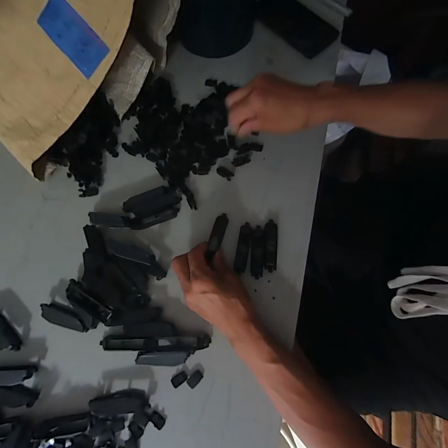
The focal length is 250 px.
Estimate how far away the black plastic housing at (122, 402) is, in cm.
31.7
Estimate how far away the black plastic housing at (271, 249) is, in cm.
36.9
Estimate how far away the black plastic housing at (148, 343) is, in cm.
33.9
